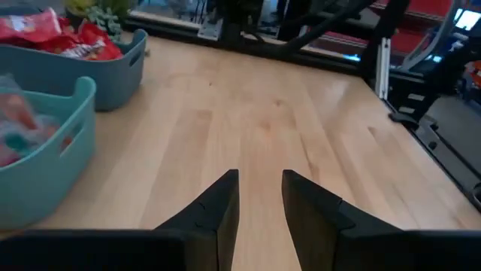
<question>How much reach is still needed along the approach axis to get level with the teal bin at (x=37, y=180)?</question>
<answer>58 mm</answer>
<question>Quick one: lateral offset from the jaws to the teal bin at (x=37, y=180)?</question>
<answer>160 mm left</answer>
